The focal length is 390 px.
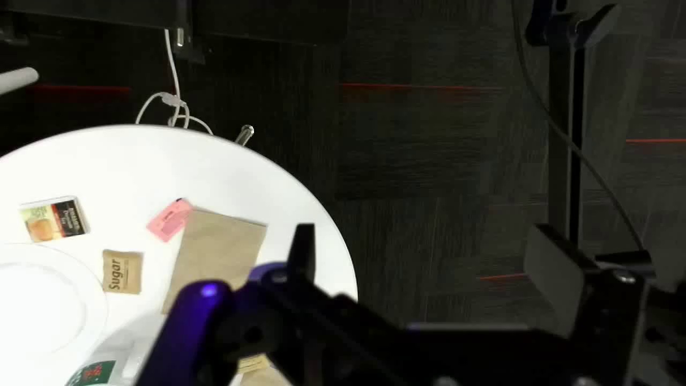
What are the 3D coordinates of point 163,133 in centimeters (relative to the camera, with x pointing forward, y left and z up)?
(49.9, 23.3, 7.8)

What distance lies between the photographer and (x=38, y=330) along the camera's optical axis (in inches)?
20.76

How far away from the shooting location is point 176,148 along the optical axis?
0.508 metres

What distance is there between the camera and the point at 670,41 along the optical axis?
153.0cm

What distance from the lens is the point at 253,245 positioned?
0.577 meters

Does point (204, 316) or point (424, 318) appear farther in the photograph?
point (424, 318)

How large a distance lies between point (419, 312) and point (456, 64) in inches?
40.17

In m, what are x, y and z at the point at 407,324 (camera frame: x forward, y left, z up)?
(1.697, -0.260, -0.560)

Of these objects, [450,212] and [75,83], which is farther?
[450,212]

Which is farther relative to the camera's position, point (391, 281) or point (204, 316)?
point (391, 281)

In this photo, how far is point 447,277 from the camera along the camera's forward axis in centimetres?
166.7

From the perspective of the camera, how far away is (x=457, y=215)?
1584mm

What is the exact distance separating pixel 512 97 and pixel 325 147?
2.401ft

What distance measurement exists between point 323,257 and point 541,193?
52.77 inches

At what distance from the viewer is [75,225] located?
19.86 inches

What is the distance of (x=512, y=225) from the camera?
166.5 centimetres

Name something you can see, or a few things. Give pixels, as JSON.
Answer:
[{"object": "mug", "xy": [93, 373]}]

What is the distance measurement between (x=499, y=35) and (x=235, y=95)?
3.084 feet
